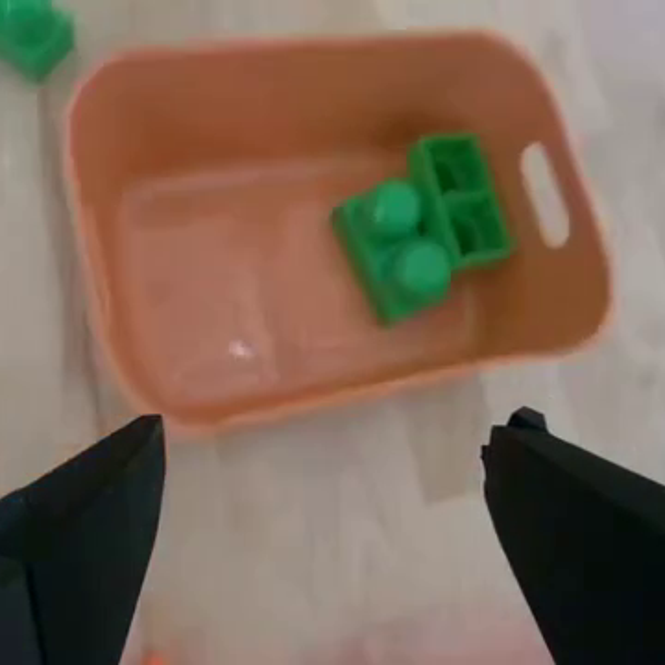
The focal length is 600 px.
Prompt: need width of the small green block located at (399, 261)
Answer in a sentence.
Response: I'd estimate 0.037 metres.

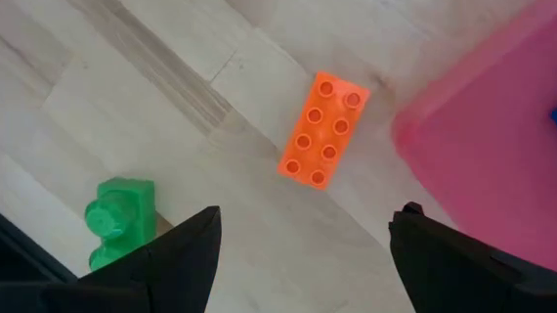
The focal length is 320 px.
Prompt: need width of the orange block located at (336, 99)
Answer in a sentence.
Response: I'd estimate 0.031 metres.

